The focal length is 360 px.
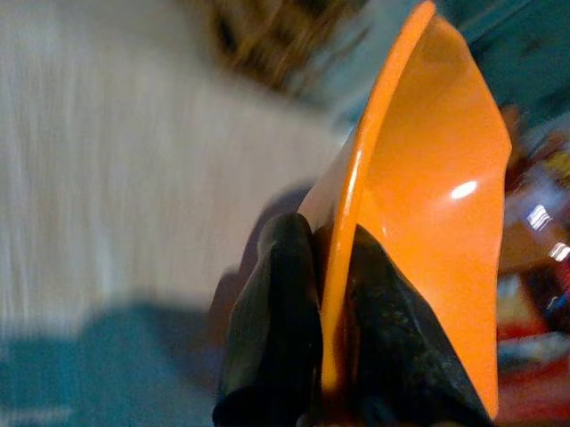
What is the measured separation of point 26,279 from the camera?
0.111 meters

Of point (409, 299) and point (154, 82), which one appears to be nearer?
point (409, 299)

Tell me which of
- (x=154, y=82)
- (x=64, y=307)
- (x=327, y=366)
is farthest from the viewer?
(x=154, y=82)

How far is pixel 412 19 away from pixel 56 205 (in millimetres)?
127

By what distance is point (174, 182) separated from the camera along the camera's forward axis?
17.3 cm

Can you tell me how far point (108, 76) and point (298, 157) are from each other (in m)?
0.142

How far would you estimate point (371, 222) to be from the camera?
0.581 ft

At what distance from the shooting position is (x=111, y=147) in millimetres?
156

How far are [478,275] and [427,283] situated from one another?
0.115 feet

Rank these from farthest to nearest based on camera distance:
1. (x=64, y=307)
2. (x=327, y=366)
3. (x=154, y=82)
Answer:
(x=154, y=82)
(x=64, y=307)
(x=327, y=366)

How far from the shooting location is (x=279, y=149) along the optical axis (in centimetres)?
26.0

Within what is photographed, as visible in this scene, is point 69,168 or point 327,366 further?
point 69,168

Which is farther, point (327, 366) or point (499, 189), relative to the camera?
point (499, 189)

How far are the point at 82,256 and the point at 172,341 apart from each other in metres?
0.045

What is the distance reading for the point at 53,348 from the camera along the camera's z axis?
0.110 metres

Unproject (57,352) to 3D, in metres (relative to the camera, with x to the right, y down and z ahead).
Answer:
(-0.070, 0.045, 0.110)

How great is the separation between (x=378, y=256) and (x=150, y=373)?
9.9cm

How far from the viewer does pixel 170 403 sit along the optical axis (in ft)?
0.414

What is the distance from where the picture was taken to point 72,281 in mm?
121

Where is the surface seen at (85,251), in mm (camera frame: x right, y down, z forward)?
(-71, 16, 128)

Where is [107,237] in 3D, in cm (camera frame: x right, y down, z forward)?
(-6.7, 1.1, 13.7)

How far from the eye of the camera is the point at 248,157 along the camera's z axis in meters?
0.227
